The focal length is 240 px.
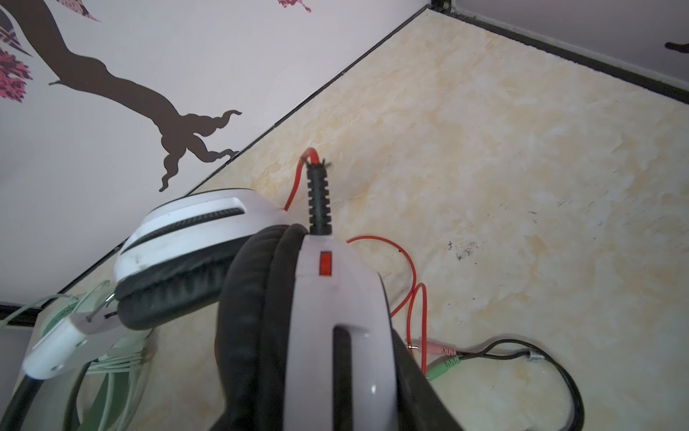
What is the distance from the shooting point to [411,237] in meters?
0.300

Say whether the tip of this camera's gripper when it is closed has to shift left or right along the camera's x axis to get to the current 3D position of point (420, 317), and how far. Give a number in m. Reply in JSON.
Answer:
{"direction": "right", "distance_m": 0.093}

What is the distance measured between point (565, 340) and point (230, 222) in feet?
0.927

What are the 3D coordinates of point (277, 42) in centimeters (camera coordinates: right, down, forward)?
(-11.0, -29.6, 47.6)

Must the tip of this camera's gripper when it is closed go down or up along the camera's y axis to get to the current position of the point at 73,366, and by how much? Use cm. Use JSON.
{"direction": "down", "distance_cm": 4.0}

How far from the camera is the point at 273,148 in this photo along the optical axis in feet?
1.619

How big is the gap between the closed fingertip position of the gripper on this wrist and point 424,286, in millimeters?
206

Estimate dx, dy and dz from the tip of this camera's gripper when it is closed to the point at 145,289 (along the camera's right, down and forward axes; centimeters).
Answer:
(-8.8, -1.2, 2.1)

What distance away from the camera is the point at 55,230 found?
1.703 feet

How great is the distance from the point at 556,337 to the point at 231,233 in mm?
277

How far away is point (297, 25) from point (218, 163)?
0.327 meters

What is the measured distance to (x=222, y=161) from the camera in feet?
1.882

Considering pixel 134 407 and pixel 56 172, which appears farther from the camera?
pixel 56 172

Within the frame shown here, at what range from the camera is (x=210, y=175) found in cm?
57.6

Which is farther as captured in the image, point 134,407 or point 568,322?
point 134,407

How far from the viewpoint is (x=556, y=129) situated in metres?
0.288

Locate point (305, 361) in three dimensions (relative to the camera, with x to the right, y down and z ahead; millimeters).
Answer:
(-7, 36, 59)

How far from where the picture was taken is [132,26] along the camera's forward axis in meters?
0.381

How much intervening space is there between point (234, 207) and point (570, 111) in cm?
38.7

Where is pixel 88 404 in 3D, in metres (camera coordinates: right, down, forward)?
(-0.401, 0.308, 0.396)

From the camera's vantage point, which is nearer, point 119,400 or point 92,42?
point 119,400

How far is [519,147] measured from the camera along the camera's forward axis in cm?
29.5

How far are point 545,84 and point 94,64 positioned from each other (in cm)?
67.1

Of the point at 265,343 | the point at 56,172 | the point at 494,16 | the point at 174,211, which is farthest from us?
the point at 56,172

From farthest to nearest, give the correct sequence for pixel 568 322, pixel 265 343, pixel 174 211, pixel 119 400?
pixel 119 400 > pixel 568 322 > pixel 174 211 > pixel 265 343

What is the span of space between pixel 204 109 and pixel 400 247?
46.2cm

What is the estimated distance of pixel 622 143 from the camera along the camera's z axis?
254 millimetres
